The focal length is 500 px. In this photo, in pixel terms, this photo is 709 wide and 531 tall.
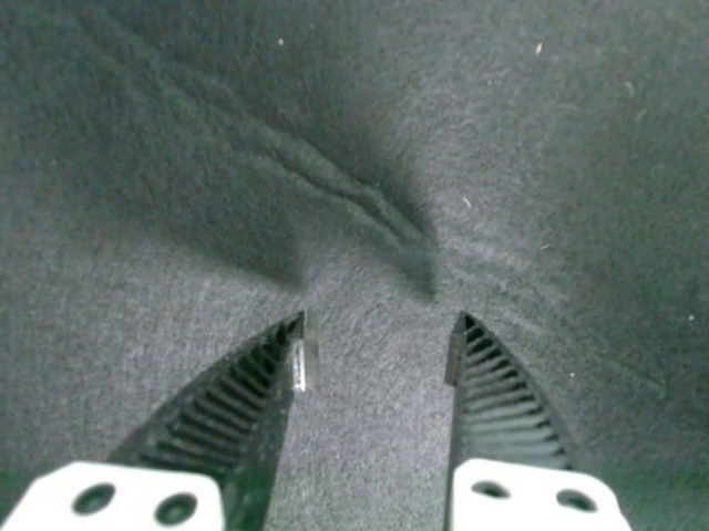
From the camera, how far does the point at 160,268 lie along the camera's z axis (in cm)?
12.7

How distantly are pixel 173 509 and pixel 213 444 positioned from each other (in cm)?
1.6

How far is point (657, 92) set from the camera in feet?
0.400

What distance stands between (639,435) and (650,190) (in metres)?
0.069

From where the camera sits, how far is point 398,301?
13.1cm

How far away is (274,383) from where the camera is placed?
10.4 centimetres

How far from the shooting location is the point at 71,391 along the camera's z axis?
134mm

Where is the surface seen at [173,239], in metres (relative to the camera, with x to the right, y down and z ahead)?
(-0.043, -0.005, 0.125)

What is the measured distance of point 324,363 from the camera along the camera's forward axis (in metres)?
0.134

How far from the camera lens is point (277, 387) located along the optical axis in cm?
10.6

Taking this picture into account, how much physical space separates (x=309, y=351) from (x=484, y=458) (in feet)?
0.173

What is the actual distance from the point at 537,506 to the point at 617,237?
0.078 metres

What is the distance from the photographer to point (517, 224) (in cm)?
12.7

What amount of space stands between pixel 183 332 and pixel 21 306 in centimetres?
4.1

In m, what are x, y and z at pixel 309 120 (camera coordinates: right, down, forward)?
(-0.008, -0.033, 0.120)

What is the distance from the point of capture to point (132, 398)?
135 mm

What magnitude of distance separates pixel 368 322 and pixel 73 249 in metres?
0.076

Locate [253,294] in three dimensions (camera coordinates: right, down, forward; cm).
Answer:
(-2.4, 0.9, 12.9)

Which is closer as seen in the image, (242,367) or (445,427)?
(242,367)
